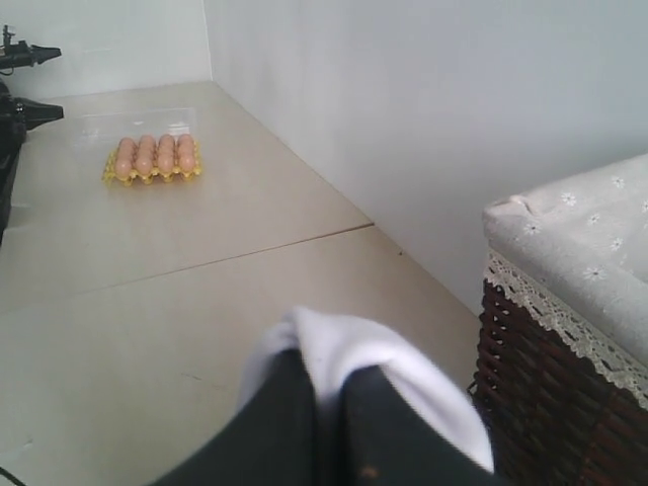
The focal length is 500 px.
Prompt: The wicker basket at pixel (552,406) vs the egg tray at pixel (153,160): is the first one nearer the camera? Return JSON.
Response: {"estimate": true}

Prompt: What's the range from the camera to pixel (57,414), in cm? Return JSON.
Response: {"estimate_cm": 61.0}

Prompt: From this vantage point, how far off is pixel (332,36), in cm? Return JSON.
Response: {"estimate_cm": 102.3}

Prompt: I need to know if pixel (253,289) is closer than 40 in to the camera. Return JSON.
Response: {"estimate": true}

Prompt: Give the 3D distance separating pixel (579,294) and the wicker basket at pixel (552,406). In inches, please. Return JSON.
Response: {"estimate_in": 3.6}

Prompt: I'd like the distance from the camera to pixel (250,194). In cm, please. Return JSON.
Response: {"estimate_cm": 114.6}

